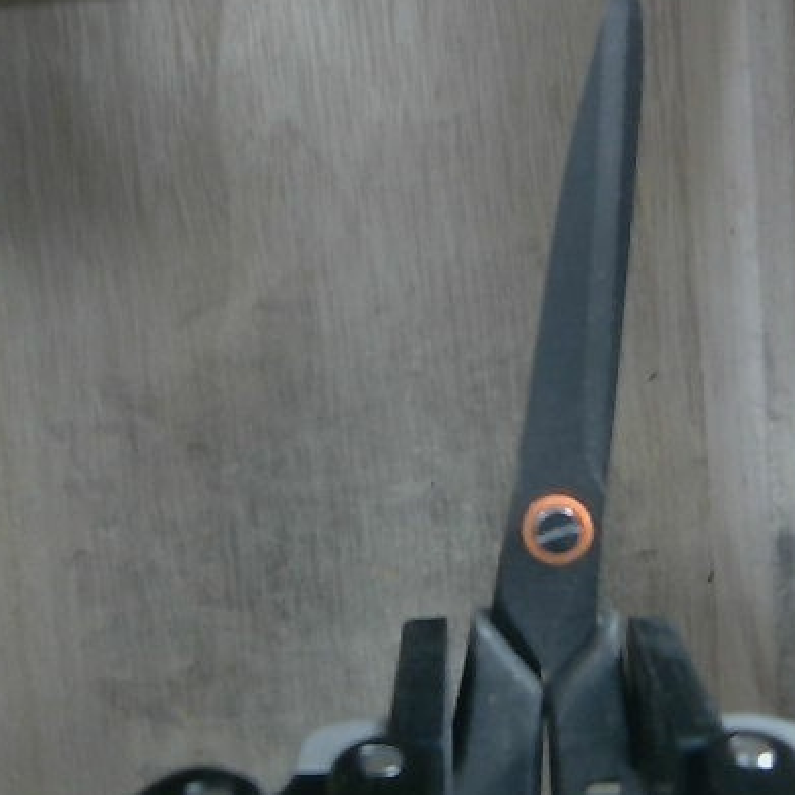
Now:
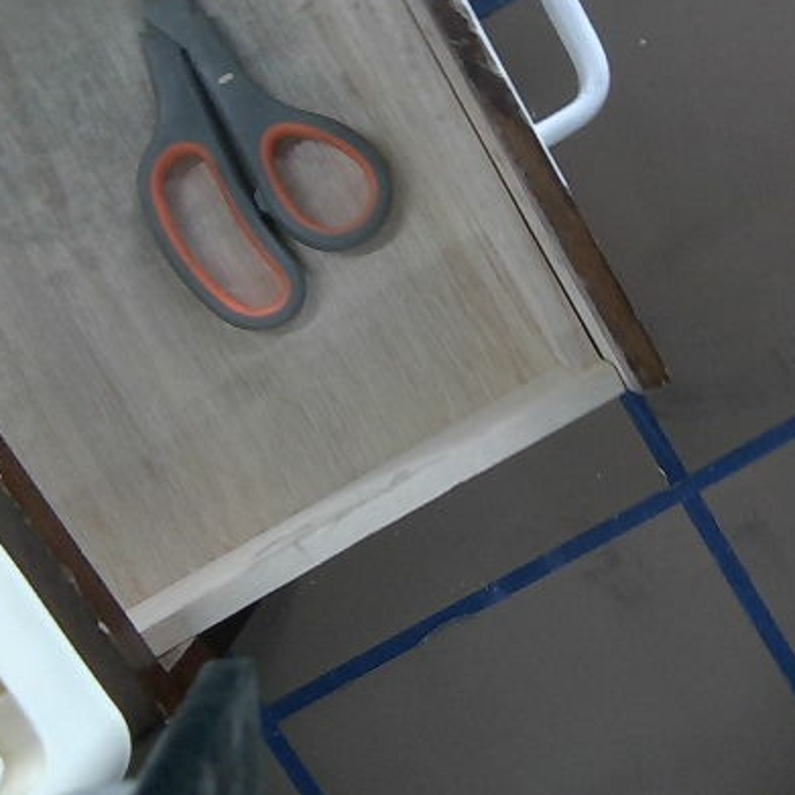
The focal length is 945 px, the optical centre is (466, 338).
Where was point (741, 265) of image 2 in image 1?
out of view
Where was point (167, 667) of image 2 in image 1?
out of view
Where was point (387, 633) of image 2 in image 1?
out of view
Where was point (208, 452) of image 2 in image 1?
out of view
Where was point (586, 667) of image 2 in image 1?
out of view
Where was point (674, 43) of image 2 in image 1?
out of view
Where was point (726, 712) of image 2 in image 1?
out of view
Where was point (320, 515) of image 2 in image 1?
out of view
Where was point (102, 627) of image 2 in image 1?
out of view
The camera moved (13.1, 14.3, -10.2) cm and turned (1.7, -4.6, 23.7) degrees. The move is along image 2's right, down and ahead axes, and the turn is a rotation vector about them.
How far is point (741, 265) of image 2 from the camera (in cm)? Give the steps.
Match in image 1: out of view, so can't triangulate
Depth: about 43.4 cm
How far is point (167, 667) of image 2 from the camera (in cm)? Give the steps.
Match in image 1: out of view, so can't triangulate
Depth: about 26.0 cm
